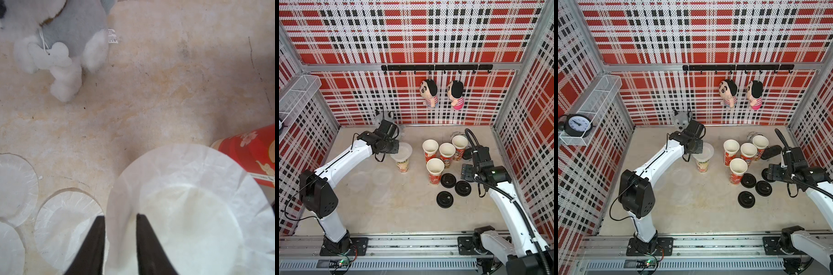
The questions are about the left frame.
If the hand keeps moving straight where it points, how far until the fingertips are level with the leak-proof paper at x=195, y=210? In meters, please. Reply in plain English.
Projected onto the approach axis, the distance from the fingertips to the leak-proof paper at x=195, y=210 comes to 0.012 meters.
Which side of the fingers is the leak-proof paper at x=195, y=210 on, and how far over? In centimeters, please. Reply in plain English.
In the left-right direction, the leak-proof paper at x=195, y=210 is displaced from the claw by 5.2 centimeters to the right.
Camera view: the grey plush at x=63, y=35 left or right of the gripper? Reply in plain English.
Relative to the end effector, the grey plush at x=63, y=35 falls on the left.
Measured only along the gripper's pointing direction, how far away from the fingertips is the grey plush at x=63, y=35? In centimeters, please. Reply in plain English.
The approach-axis offset between the TCP and the grey plush at x=63, y=35 is 16.3 centimeters.
